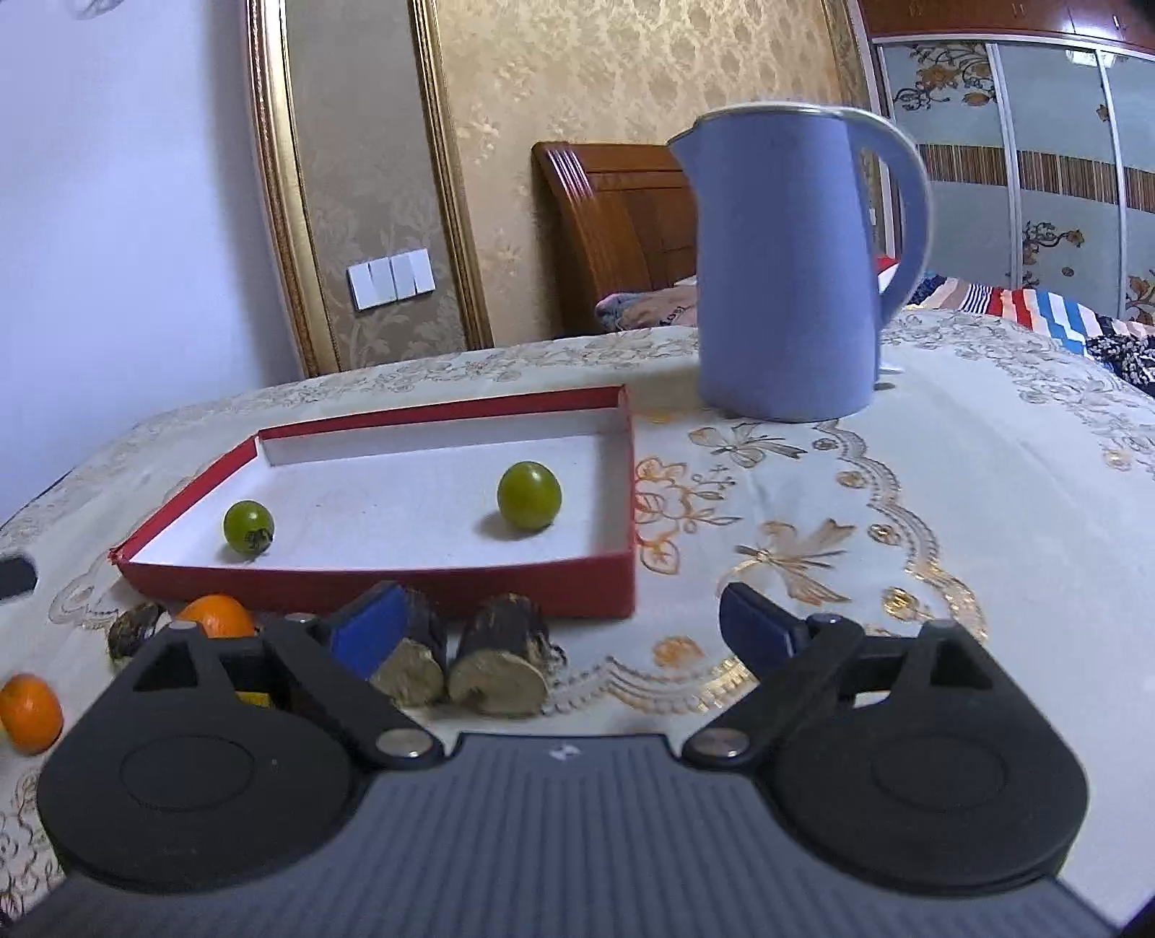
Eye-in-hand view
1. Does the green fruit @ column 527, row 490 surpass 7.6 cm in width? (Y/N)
N
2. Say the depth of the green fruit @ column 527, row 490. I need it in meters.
The green fruit @ column 527, row 490 sits about 0.27 m away.
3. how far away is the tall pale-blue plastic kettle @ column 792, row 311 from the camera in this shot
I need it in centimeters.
33 cm.
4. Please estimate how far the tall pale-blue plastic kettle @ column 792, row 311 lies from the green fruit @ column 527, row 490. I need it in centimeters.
22 cm
